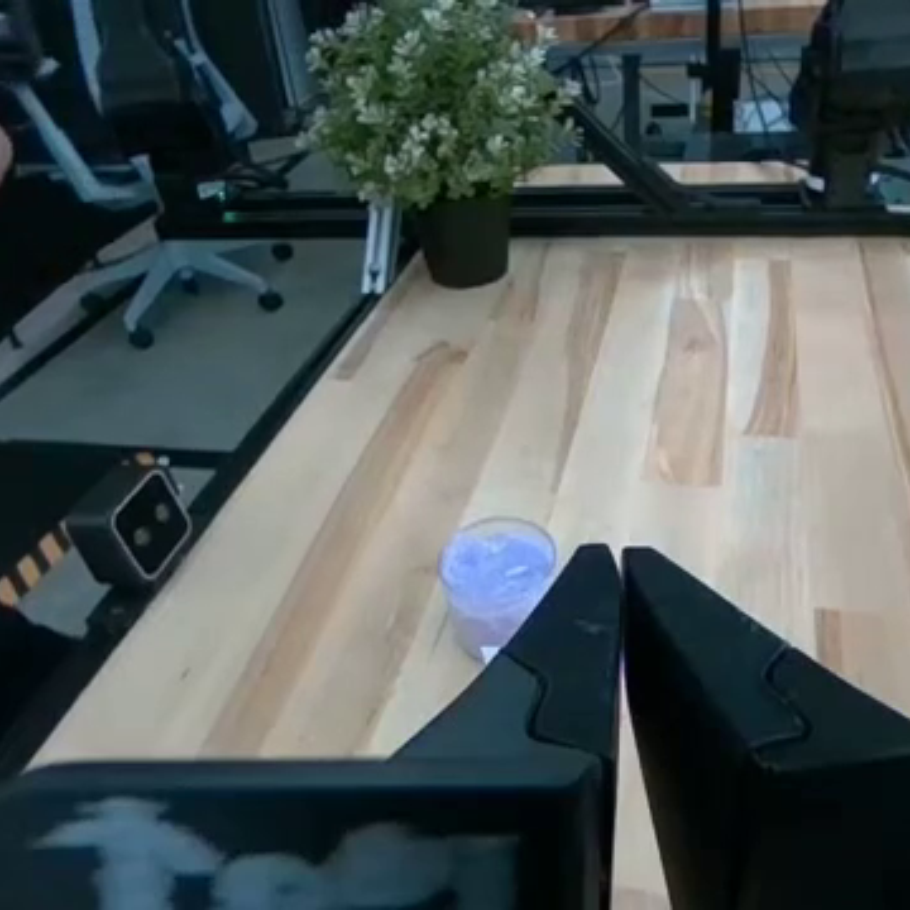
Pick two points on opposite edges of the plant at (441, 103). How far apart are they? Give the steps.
Real size ≈ 16.5 cm
Edges: (327, 103), (567, 103)
Size in the image = 567 - 327 = 240 px
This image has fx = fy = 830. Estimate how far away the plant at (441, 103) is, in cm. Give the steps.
Distance from the camera = focal length · real size / size in the image = 830 · 16.5 / 240 = 57.1 cm
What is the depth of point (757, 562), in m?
0.40
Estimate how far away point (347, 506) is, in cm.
45.6
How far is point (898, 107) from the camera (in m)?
0.62
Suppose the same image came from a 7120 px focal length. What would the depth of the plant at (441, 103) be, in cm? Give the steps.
Distance from the camera = focal length · real size / size in the image = 7120 · 16.5 / 240 = 489.5 cm
